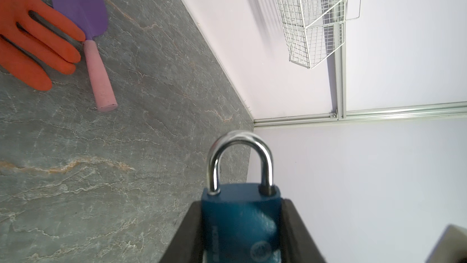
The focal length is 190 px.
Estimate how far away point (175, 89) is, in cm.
45.9
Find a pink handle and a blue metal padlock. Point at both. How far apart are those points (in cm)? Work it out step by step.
Pink handle: at (102, 89), depth ≈ 27.8 cm
Blue metal padlock: at (240, 207), depth ≈ 8.2 cm
Offset in the image plane ≈ 21.0 cm
Depth offset = 27.8 - 8.2 = 19.6 cm
Distance = sqrt(offset in the image plane^2 + depth offset^2) = sqrt(21.0^2 + 19.6^2) = 28.7 cm
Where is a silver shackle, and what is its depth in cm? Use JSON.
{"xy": [238, 136], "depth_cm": 8.5}
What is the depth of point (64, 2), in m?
0.27
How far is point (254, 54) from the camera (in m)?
0.66
